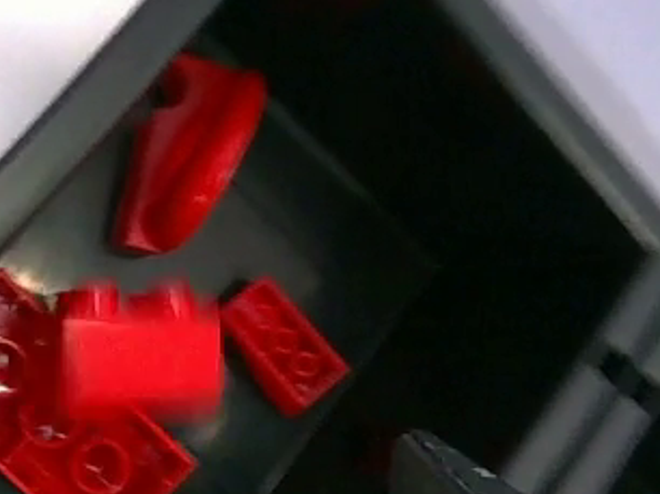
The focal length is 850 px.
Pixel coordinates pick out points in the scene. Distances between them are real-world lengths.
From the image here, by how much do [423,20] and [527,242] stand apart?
0.066 meters

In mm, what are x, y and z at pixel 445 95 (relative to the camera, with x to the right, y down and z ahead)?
(23, -31, 188)

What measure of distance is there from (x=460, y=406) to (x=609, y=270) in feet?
0.142

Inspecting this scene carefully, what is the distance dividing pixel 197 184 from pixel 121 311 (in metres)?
0.035

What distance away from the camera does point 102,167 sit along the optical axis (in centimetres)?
20.9

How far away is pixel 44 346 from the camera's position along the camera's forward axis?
0.176 m

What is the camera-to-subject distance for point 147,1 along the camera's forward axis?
140mm

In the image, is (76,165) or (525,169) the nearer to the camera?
(76,165)

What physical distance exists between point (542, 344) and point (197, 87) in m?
0.098

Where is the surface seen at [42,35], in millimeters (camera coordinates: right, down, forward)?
(-46, -34, 133)

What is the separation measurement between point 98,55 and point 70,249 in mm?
80

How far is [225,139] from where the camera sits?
19.3cm

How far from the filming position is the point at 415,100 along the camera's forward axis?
195 millimetres

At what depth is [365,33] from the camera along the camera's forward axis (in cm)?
18.7

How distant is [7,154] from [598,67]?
0.214 meters

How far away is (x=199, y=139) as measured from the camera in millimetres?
196

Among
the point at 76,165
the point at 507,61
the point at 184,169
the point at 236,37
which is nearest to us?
the point at 76,165

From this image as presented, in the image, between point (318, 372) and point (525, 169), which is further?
point (318, 372)

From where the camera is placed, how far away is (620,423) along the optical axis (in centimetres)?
17.9

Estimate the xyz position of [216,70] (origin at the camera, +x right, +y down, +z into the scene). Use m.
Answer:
(-0.027, -0.041, 0.203)

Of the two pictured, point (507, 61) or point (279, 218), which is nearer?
point (507, 61)

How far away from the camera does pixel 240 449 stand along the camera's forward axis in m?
0.221

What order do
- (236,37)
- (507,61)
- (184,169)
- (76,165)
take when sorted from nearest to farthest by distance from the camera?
(76,165)
(507,61)
(184,169)
(236,37)
